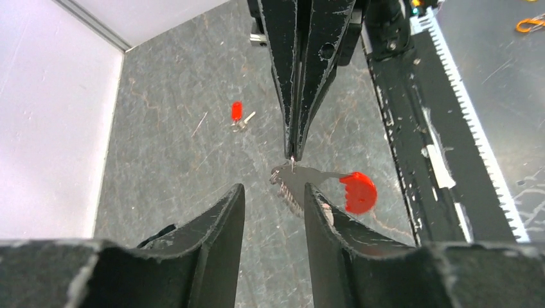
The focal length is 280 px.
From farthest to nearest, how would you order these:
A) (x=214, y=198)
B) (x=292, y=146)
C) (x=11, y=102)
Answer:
(x=11, y=102) > (x=214, y=198) > (x=292, y=146)

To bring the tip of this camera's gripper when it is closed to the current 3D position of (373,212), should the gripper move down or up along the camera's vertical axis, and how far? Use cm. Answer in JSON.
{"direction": "down", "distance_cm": 7.2}

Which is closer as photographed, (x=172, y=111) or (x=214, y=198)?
(x=214, y=198)

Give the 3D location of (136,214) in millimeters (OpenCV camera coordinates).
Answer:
(-322, 138, 635)

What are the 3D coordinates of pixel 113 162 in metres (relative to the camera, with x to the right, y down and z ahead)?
(-0.434, 0.019, 0.733)

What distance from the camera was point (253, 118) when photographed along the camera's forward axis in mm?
593

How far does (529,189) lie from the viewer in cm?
36.5

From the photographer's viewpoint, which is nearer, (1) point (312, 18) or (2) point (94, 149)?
(1) point (312, 18)

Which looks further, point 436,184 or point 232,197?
point 436,184

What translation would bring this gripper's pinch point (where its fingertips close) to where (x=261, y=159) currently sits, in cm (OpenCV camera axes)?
(-2.8, -0.9, 40.0)

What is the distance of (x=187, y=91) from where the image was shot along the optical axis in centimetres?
70.9

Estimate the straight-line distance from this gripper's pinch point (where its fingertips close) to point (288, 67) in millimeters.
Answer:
73

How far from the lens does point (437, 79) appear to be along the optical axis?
1.511 ft

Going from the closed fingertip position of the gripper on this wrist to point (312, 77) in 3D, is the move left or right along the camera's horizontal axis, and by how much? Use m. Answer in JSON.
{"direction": "right", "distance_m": 0.023}

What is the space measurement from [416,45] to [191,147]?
502mm

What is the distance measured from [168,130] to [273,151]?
0.30 m

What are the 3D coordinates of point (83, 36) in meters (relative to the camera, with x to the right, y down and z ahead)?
(-0.567, -0.346, 0.804)

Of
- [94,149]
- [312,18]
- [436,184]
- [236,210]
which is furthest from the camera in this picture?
[94,149]

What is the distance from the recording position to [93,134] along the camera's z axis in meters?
0.77

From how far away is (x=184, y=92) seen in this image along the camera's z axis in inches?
27.97

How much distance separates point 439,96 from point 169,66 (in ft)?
2.19

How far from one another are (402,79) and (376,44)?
3.59 inches

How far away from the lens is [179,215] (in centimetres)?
58.5

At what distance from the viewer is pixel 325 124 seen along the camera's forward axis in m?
0.52

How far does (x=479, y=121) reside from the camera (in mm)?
416

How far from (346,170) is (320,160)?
0.05 metres

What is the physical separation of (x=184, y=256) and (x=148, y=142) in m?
0.71
